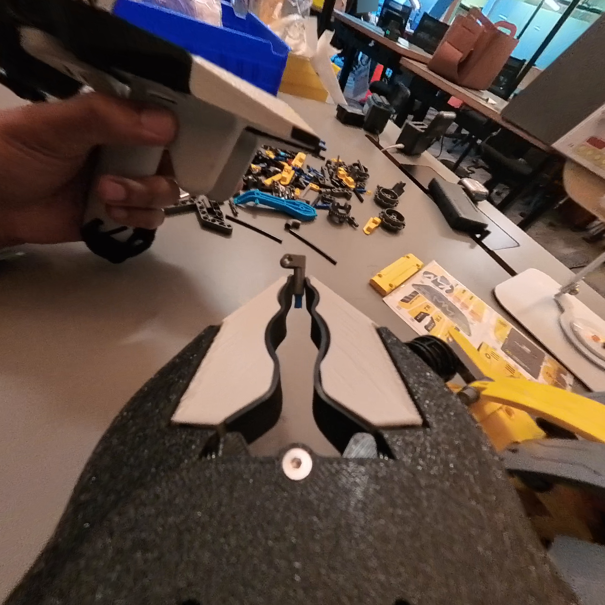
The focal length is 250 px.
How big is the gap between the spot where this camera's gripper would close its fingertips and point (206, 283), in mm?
102

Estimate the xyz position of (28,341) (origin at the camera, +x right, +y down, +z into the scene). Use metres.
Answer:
(-0.165, 0.023, 0.153)

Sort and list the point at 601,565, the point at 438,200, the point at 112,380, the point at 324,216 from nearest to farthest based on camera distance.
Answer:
1. the point at 601,565
2. the point at 112,380
3. the point at 324,216
4. the point at 438,200

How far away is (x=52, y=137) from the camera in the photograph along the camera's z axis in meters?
0.126

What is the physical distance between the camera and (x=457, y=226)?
40.5 centimetres

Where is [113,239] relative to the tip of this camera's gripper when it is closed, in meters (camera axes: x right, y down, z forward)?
(-0.128, -0.028, 0.020)

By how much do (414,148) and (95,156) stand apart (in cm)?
59.5

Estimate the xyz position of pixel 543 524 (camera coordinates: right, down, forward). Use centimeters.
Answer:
(9.1, 8.4, 9.6)

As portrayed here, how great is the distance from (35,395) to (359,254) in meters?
0.288

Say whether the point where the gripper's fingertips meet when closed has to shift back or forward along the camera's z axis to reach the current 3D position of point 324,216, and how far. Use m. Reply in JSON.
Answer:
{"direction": "forward", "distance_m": 0.175}

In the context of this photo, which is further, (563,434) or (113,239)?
(113,239)

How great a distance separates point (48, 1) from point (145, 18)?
0.303 m

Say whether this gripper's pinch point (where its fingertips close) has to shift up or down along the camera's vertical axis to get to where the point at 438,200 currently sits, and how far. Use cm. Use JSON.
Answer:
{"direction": "up", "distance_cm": 16.7}

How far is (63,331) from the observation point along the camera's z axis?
162 millimetres

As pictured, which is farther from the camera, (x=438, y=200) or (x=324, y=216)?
(x=438, y=200)

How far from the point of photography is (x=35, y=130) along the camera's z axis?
0.124 meters

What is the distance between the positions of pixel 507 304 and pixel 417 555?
369 mm

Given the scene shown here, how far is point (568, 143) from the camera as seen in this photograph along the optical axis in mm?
255

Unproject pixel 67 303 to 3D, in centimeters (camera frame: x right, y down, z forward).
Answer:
(-16.0, 0.1, 17.3)

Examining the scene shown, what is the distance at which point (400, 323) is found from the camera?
0.252m

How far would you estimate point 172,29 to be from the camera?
1.036 feet

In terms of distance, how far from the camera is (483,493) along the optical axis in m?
0.051

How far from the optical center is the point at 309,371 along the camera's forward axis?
0.194m

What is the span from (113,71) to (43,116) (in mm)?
41

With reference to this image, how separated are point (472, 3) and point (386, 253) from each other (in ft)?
26.354

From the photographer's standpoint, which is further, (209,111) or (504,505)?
(209,111)

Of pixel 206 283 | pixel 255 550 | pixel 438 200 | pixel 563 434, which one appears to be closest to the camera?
pixel 255 550
